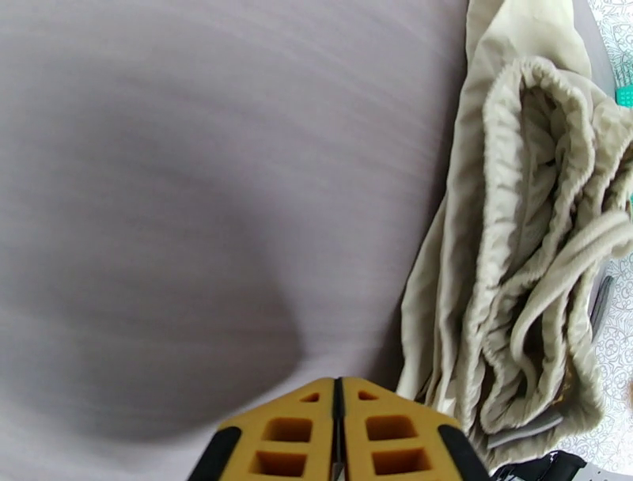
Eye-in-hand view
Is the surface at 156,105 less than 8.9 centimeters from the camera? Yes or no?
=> Yes.
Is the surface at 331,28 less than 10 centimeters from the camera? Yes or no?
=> Yes.
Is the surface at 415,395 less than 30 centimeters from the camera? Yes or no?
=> Yes.
